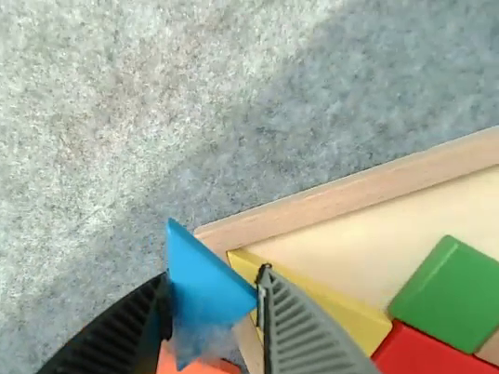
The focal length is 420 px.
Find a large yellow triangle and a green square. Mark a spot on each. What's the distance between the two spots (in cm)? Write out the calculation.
Large yellow triangle: pixel (365, 323), depth ≈ 15.6 cm
Green square: pixel (448, 300), depth ≈ 15.1 cm
Offset in the image plane ≈ 2.9 cm
Depth offset = 15.6 - 15.1 = 0.5 cm
Straight-line distance = sqrt(offset in the image plane^2 + depth offset^2) = sqrt(2.9^2 + 0.5^2) = 2.9 cm
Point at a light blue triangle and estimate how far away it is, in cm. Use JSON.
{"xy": [213, 298], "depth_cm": 12.0}
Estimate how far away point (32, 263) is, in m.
0.168
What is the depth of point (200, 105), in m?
0.143
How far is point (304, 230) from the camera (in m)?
0.153
